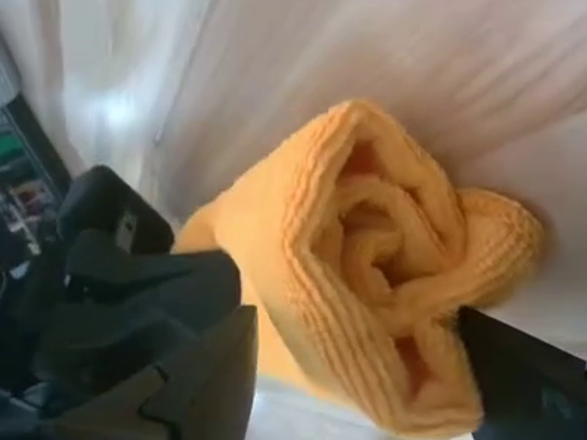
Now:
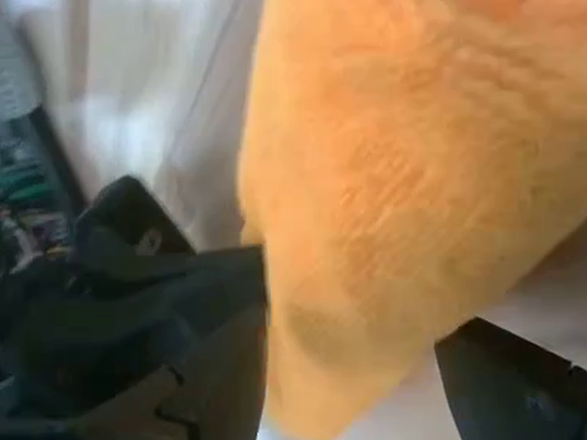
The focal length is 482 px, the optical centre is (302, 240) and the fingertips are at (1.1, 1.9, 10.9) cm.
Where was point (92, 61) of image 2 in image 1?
[65, 48]
